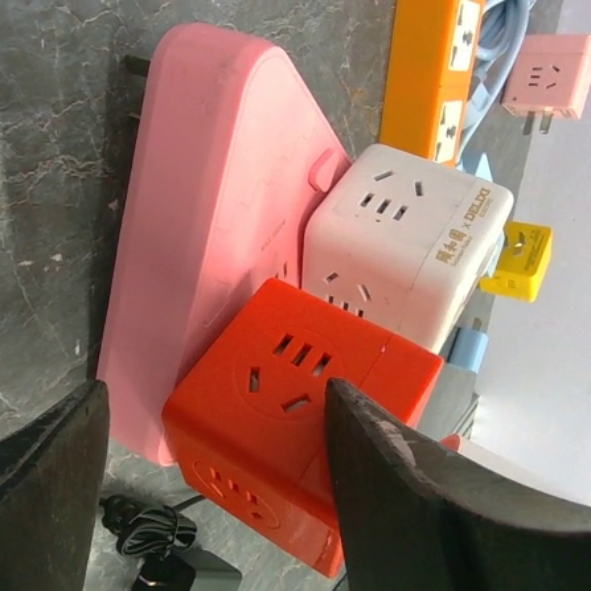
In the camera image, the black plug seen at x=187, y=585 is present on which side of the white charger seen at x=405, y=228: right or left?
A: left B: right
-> A
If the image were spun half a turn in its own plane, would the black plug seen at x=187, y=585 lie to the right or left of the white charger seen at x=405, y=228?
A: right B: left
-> A
